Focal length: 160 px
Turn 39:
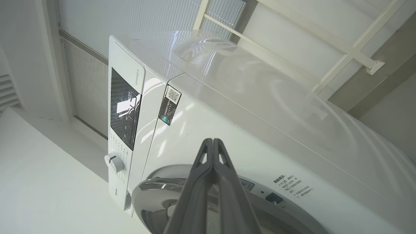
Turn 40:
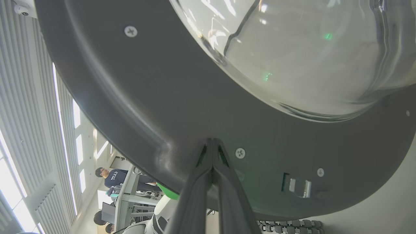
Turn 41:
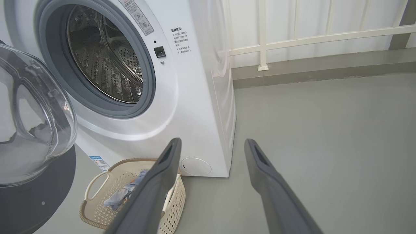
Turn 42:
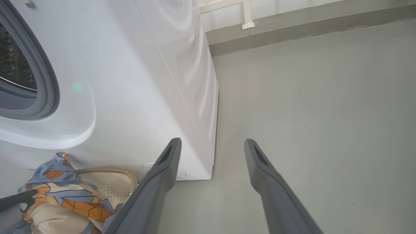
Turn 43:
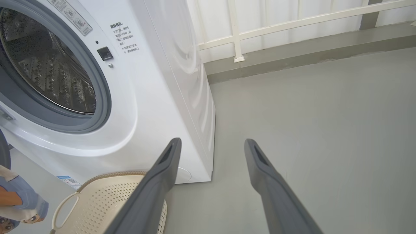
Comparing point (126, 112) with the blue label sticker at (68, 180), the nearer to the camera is point (126, 112).
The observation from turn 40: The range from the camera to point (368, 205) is 0.403 metres.
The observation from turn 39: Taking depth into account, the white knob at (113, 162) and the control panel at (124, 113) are 0.152 metres apart.
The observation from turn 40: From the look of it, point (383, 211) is 0.366 metres from the camera.
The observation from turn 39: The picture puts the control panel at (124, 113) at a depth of 0.301 metres.
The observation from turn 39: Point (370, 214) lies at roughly 0.194 metres from the camera.
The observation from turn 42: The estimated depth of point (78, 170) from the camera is 0.402 metres.
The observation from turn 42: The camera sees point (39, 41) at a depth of 0.186 metres.
